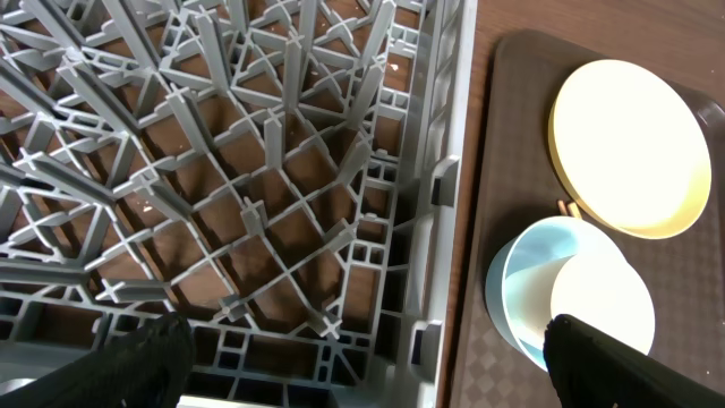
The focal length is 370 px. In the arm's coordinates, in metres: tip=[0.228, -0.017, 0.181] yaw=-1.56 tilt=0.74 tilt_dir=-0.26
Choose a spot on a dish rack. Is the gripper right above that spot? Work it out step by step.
Dish rack: at (119, 67)
Where the gripper would land: (302, 311)
Error right in the image ~ -0.148 m
Error up in the image ~ 0.177 m
Image right, in the arm's axes = (cos(yaw), sin(yaw)) = (cos(-1.56), sin(-1.56)) = (0.011, -1.000)
Image up, in the arm's axes = (-sin(yaw), cos(yaw)) = (1.000, 0.011)
Move = error right * image right + error up * image up = -0.148 * (0.011, -1.000) + 0.177 * (1.000, 0.011) = (0.175, 0.150) m
Target = tip + move = (0.228, -0.017) + (0.175, 0.150) = (0.403, 0.133) m
Distance to move = sqrt(0.175**2 + 0.150**2) = 0.230 m
Lined up (within 0.02 m)? 0.230 >= 0.02, so no
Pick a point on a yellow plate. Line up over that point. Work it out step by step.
Yellow plate: at (628, 147)
Where the gripper would land: (302, 311)
Error right in the image ~ 0.322 m
Error up in the image ~ 0.161 m
Image right, in the arm's axes = (cos(yaw), sin(yaw)) = (cos(-1.56), sin(-1.56)) = (0.011, -1.000)
Image up, in the arm's axes = (-sin(yaw), cos(yaw)) = (1.000, 0.011)
Move = error right * image right + error up * image up = 0.322 * (0.011, -1.000) + 0.161 * (1.000, 0.011) = (0.165, -0.320) m
Target = tip + move = (0.228, -0.017) + (0.165, -0.320) = (0.393, -0.337) m
Distance to move = sqrt(0.165**2 + (-0.320)**2) = 0.360 m
Lined up before moving (within 0.02 m)? 0.360 >= 0.02, so no
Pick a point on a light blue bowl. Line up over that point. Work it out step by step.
Light blue bowl: at (560, 237)
Where the gripper would land: (302, 311)
Error right in the image ~ 0.205 m
Error up in the image ~ 0.059 m
Image right, in the arm's axes = (cos(yaw), sin(yaw)) = (cos(-1.56), sin(-1.56)) = (0.011, -1.000)
Image up, in the arm's axes = (-sin(yaw), cos(yaw)) = (1.000, 0.011)
Move = error right * image right + error up * image up = 0.205 * (0.011, -1.000) + 0.059 * (1.000, 0.011) = (0.061, -0.204) m
Target = tip + move = (0.228, -0.017) + (0.061, -0.204) = (0.289, -0.221) m
Distance to move = sqrt(0.061**2 + (-0.204)**2) = 0.213 m
Lined up before moving (within 0.02 m)? 0.213 >= 0.02, so no
